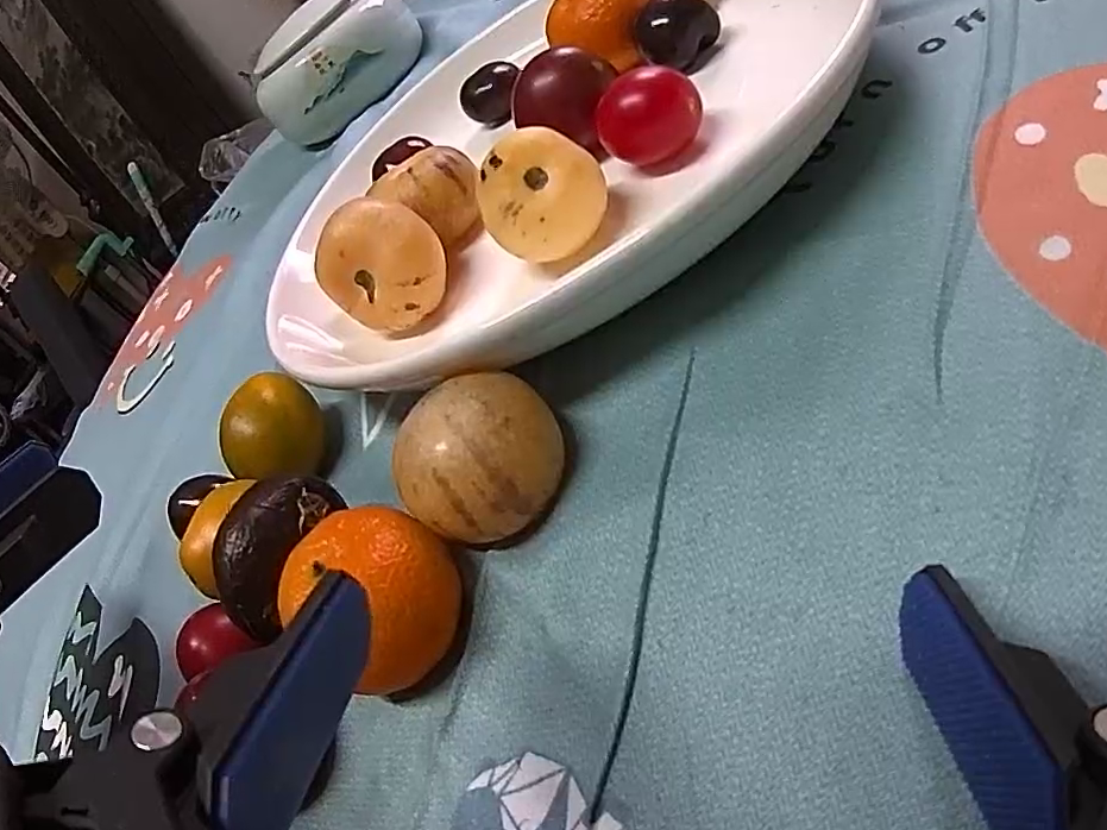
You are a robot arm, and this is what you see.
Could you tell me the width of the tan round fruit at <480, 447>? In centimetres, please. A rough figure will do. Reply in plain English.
The true width of the tan round fruit at <480, 447> is 4 centimetres.
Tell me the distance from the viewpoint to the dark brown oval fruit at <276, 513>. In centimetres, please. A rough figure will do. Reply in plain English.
In camera coordinates, the dark brown oval fruit at <276, 513> has a depth of 17 centimetres.
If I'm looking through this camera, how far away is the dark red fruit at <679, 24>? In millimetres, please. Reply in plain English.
The dark red fruit at <679, 24> has a depth from the camera of 241 millimetres.
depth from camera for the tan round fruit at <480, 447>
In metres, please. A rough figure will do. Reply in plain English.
Seen from the camera, the tan round fruit at <480, 447> lies at a depth of 0.16 metres.
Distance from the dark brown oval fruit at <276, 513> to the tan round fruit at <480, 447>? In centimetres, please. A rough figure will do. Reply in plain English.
Straight-line distance, the tan round fruit at <480, 447> to the dark brown oval fruit at <276, 513>: 6 centimetres.
